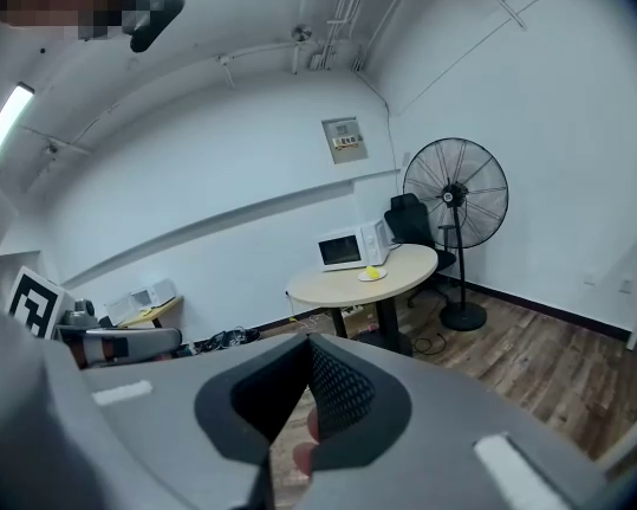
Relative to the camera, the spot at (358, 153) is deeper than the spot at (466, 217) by 0.8 m.
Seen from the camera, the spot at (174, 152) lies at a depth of 1.5 m.
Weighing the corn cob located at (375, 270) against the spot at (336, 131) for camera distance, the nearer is the corn cob located at (375, 270).
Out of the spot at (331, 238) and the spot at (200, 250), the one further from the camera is the spot at (200, 250).
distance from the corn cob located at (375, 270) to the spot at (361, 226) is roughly 0.3 m
